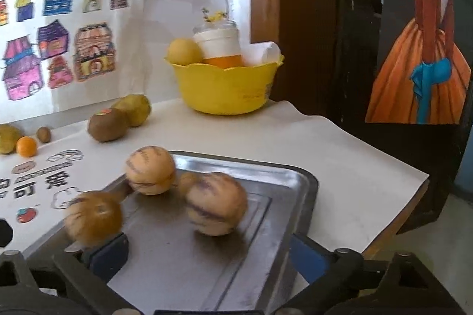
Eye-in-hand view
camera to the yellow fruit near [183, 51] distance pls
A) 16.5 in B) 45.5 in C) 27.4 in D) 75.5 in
A

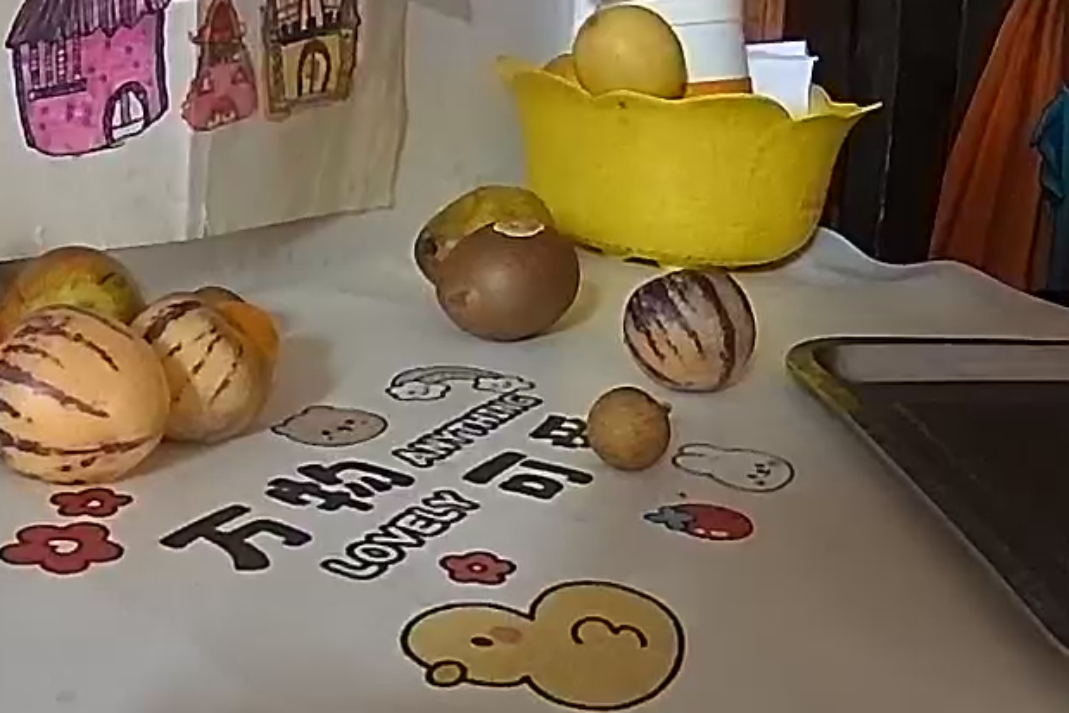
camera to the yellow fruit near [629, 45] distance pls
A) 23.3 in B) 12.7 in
A

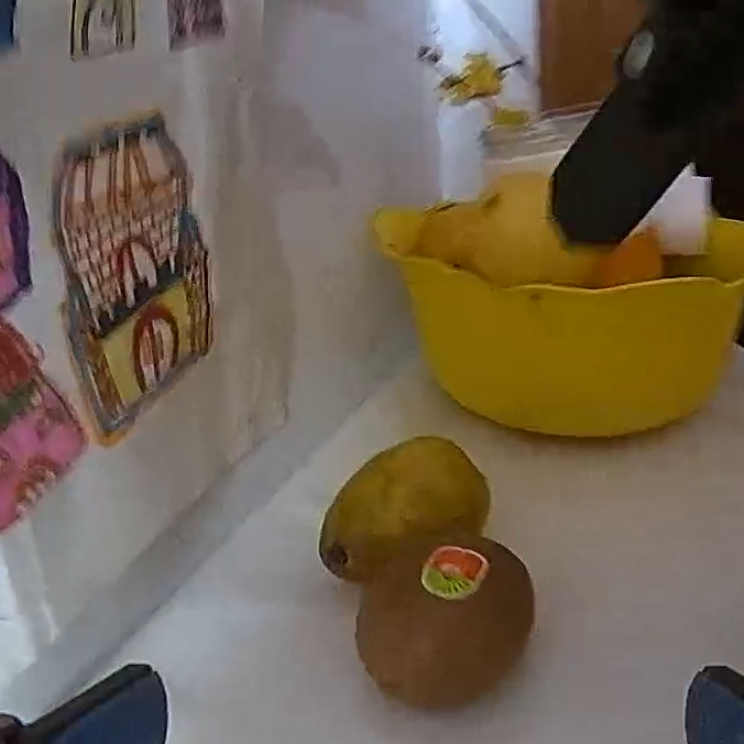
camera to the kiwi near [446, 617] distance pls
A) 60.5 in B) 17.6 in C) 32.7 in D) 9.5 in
D

